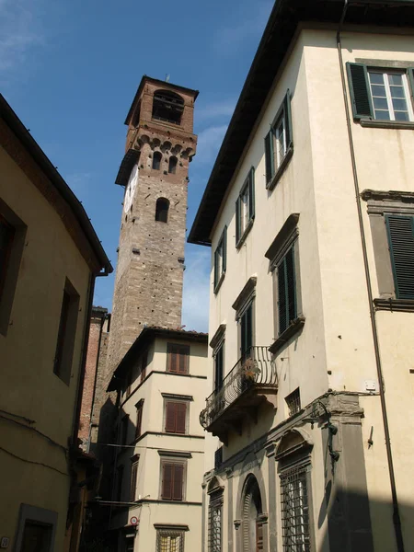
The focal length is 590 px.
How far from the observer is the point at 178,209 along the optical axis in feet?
137

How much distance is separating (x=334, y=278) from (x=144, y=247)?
101ft

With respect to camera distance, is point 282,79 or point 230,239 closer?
point 282,79

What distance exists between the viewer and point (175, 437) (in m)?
25.4

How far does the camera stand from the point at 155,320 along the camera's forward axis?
122ft

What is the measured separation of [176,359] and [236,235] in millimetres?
12746

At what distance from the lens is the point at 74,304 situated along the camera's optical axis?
11.7 meters

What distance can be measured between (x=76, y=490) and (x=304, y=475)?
4.55 meters

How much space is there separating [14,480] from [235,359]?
6773 mm

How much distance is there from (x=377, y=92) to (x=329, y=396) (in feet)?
19.9

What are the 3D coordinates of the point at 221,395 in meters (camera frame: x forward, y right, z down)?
(13.52, 0.33, 2.74)

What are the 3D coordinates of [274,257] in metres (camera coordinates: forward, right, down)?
(11.70, 1.35, -0.38)

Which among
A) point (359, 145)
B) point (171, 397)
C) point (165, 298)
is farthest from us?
point (165, 298)

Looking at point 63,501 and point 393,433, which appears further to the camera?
point 63,501

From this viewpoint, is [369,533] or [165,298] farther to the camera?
[165,298]

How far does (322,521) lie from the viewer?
798 cm

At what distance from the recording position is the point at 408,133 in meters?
10.5

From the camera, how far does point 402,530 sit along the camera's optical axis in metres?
7.48

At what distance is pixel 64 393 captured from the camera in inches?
419

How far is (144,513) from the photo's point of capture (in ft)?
78.2

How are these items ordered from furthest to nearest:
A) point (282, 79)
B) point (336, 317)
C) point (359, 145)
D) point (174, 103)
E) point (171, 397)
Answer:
point (174, 103) > point (171, 397) > point (282, 79) > point (359, 145) > point (336, 317)

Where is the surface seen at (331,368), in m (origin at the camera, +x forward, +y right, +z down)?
(8.44, 1.79, 1.33)

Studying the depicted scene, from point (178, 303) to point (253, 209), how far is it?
25245 millimetres
